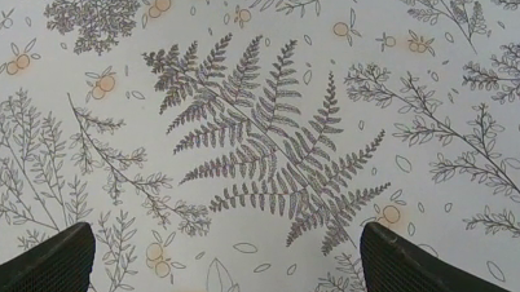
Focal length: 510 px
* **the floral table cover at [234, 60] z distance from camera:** 29.1 cm.
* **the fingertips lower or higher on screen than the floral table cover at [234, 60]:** Lower.
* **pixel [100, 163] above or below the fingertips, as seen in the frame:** Above.
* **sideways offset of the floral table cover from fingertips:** 0.3 cm right.
